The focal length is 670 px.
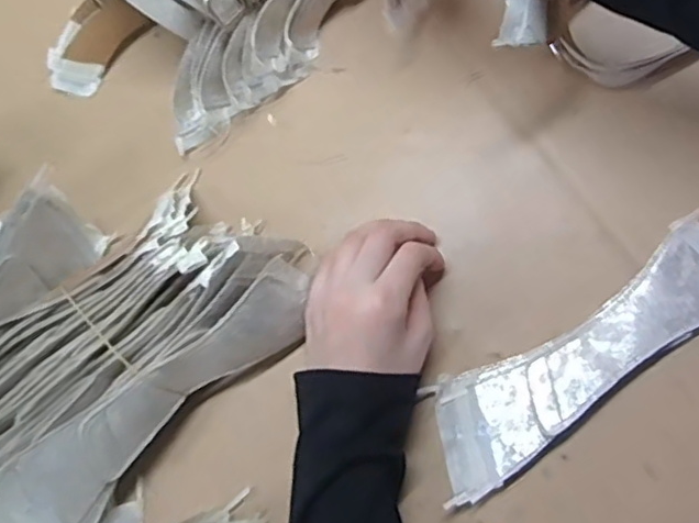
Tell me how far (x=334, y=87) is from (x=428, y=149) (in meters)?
0.08

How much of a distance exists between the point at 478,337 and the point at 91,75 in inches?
13.57

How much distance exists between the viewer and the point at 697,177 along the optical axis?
420 mm

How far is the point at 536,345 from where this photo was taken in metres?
0.42

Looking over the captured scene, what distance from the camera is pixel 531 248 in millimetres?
430

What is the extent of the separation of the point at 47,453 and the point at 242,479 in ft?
0.37

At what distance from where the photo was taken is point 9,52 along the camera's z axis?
0.55m

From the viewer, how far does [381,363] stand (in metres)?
0.39

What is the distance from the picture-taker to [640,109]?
1.422ft

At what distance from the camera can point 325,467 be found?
0.39 m

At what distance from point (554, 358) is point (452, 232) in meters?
0.10

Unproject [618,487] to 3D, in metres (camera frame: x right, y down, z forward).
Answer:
(0.158, 0.132, 0.392)

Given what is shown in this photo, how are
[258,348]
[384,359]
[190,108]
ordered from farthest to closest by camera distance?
[190,108] > [258,348] > [384,359]

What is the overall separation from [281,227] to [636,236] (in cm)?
23.8

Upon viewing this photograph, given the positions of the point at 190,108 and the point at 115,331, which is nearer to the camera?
the point at 115,331

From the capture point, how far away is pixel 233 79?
475 millimetres

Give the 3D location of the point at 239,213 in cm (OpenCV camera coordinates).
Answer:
(-7.5, -3.4, 47.5)

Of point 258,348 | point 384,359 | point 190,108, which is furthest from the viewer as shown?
point 190,108

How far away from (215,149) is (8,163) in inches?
6.15

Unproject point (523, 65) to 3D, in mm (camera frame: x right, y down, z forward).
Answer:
(123, -138, 454)

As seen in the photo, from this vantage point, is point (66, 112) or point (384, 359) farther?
point (66, 112)

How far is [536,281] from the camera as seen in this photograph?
0.43m

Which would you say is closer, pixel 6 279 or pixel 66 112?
pixel 6 279
